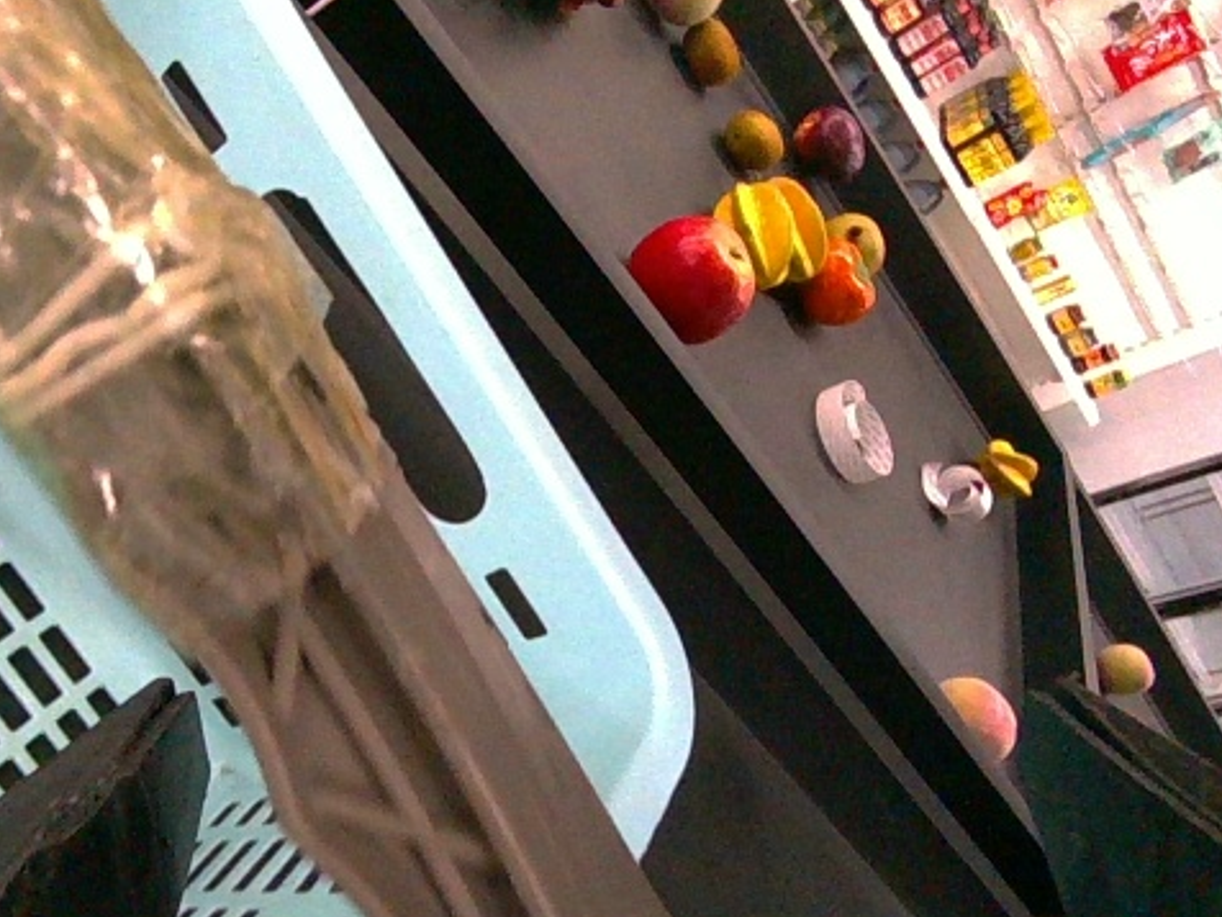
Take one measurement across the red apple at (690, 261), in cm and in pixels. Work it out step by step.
Real size ≈ 9.4 cm
Edge pixels: (662, 223), (735, 323)
Size in the image = sqrt((735 - 662)^2 + (323 - 223)^2) = 124 px
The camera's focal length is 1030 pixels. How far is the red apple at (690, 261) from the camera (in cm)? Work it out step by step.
Distance = focal length * real size / size in the image = 1030 * 9.4 / 124 = 78.1 cm
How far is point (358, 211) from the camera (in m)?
0.270
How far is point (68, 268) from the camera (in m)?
0.056
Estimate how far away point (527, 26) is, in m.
0.825
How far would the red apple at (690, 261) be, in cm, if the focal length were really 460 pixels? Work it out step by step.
Distance = focal length * real size / size in the image = 460 * 9.4 / 124 = 34.9 cm
